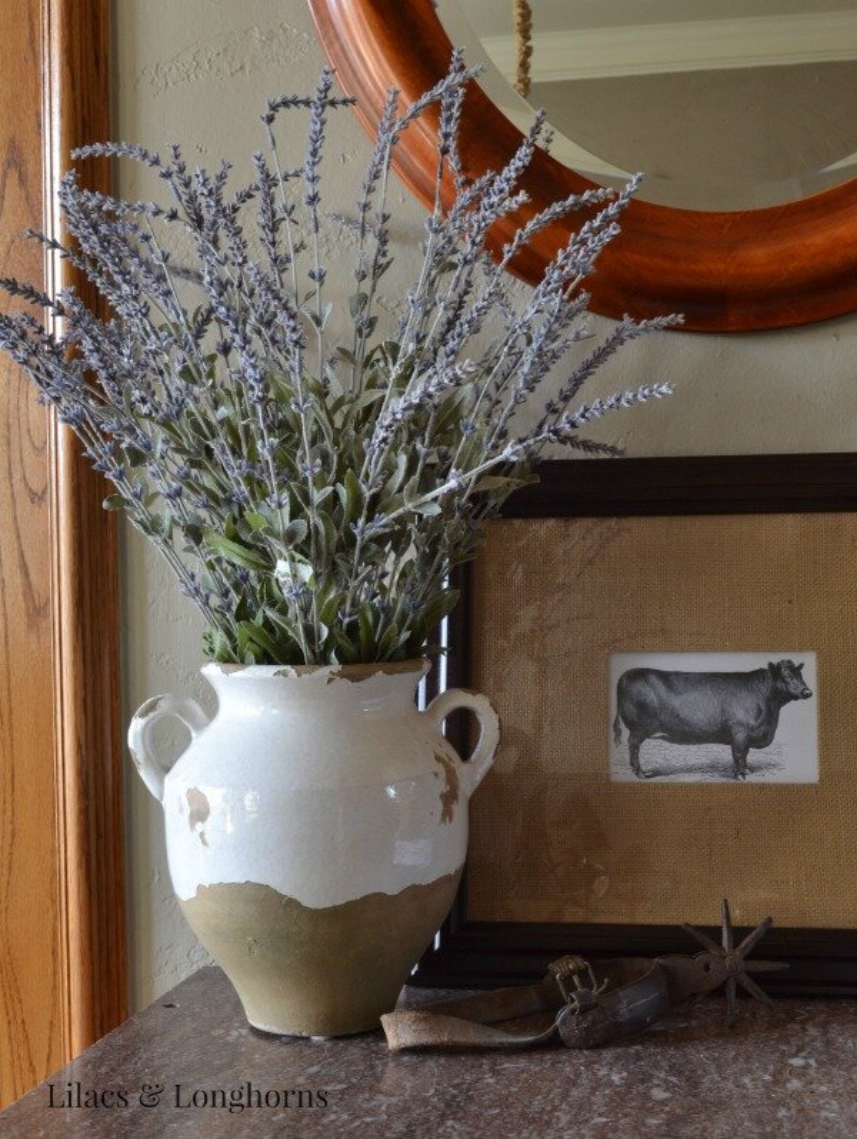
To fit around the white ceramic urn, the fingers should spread 0.25 metres.
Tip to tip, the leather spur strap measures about 0.19 metres.
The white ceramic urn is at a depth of 1.16 metres.
